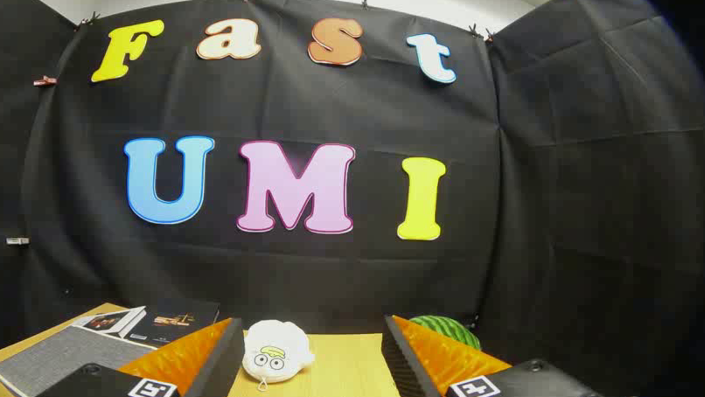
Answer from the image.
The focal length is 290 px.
camera-to-point at x=310, y=70 distance: 900 mm
front-most of the white plush toy at pixel x=275, y=351, the point at x=509, y=289: the white plush toy at pixel x=275, y=351
true distance the point at x=509, y=289 to the white plush toy at pixel x=275, y=351: 892 mm
the point at x=87, y=120 camera range: 688 mm
the point at x=506, y=305 z distance from camera: 932 mm
the point at x=273, y=303 → the point at x=414, y=174 length: 684 mm
